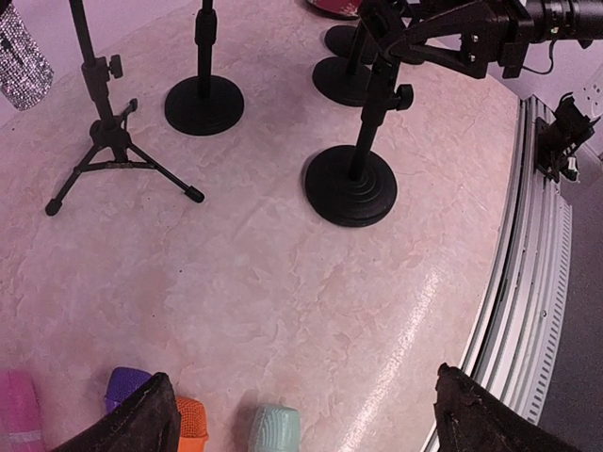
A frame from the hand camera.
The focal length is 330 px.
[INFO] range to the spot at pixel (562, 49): 55.4 centimeters
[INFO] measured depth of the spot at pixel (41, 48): 33.2 centimeters
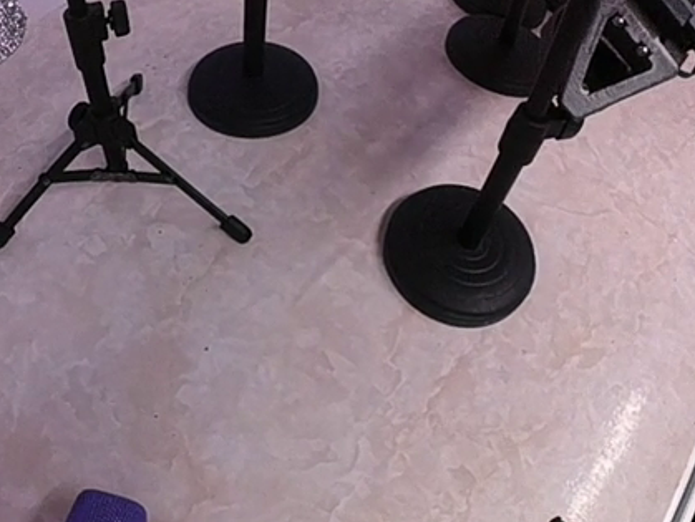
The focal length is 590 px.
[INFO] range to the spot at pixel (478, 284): 39.7 centimeters
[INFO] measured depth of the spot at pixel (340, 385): 36.1 centimeters
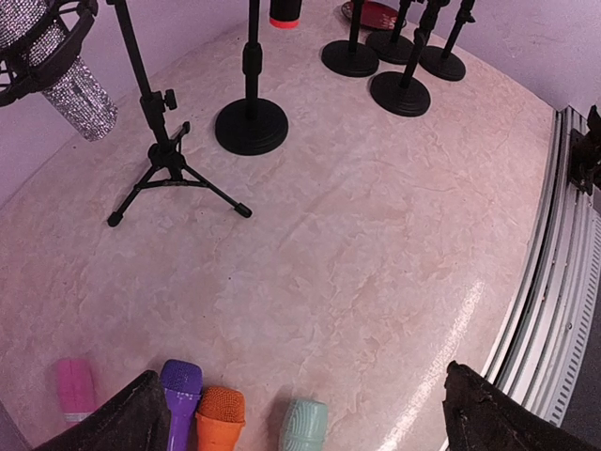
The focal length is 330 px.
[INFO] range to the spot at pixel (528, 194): 47.6 centimeters
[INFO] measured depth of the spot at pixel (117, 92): 49.3 centimeters
